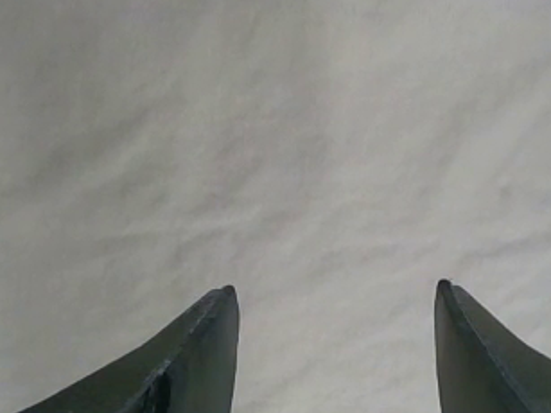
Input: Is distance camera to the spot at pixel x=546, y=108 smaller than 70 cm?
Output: Yes
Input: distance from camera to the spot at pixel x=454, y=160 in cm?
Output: 29.5 cm
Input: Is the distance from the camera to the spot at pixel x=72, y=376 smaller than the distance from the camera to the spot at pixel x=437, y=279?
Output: Yes
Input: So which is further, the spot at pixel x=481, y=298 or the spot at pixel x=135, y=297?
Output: The spot at pixel x=481, y=298
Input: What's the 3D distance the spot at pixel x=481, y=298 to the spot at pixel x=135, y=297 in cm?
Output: 15.9 cm
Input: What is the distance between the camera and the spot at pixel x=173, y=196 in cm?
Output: 25.4 cm
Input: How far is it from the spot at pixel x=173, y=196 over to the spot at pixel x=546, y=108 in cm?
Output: 17.0 cm
